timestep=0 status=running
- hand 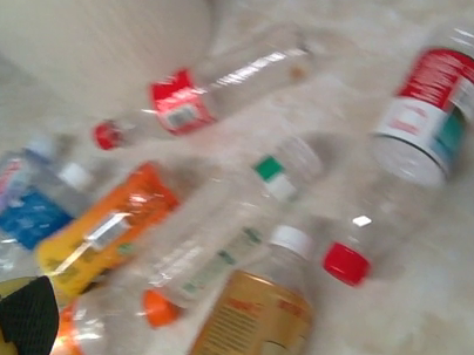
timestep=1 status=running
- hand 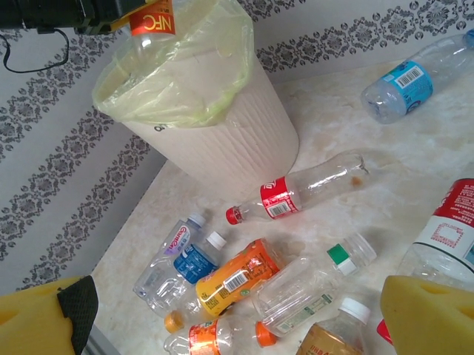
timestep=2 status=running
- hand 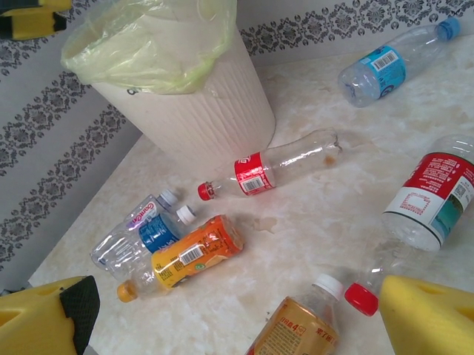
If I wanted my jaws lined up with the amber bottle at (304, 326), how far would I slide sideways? right by 6.4 cm
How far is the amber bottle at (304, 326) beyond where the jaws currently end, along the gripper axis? about 11.9 cm
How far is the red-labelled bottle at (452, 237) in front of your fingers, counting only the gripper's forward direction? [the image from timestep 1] about 16.2 cm
